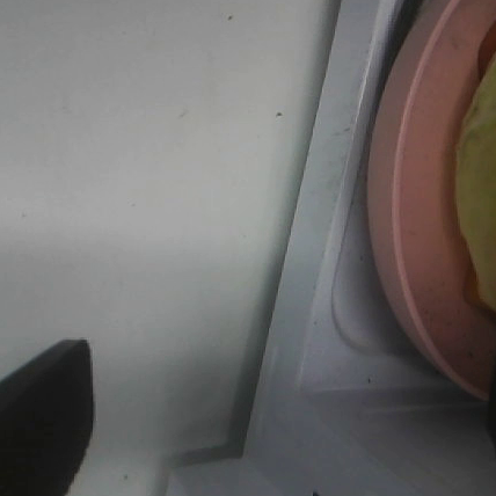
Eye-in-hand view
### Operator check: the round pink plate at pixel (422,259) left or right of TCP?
Right.

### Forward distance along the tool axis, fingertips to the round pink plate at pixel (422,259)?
13.2 centimeters.

